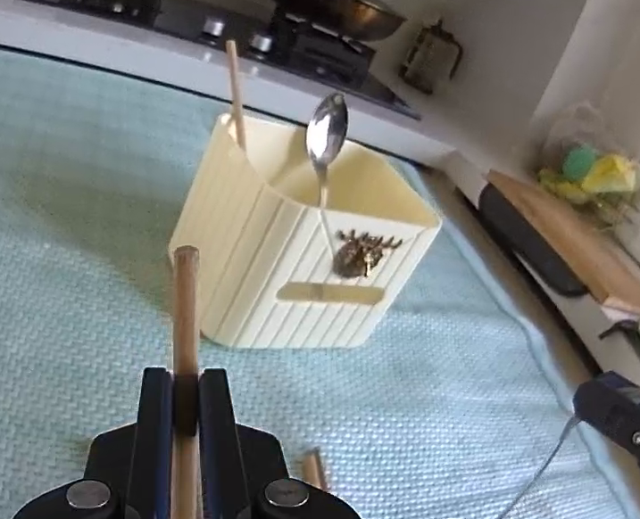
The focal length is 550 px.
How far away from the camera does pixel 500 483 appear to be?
1.329 ft

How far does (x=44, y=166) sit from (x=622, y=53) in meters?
1.199

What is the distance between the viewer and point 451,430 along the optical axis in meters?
0.425

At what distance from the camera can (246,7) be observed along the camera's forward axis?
124.7 cm

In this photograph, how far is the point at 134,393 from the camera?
31.5 cm

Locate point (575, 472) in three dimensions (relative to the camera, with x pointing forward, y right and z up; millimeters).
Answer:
(462, 256, -197)

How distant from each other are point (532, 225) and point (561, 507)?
45.8 cm

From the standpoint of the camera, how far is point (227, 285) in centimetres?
36.3

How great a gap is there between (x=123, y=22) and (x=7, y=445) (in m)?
0.702

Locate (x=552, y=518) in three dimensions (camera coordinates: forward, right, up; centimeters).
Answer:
(39.6, 20.6, -20.9)

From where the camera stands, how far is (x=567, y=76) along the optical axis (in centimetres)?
105.9

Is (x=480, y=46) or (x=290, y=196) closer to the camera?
(x=290, y=196)

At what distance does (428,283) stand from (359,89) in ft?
1.660

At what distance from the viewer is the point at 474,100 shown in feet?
4.148

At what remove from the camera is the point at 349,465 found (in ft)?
1.148

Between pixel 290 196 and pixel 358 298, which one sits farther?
pixel 290 196

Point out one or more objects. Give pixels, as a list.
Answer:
- chopstick [184, 333]

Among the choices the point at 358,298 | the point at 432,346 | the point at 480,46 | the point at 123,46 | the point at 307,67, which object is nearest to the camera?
the point at 358,298
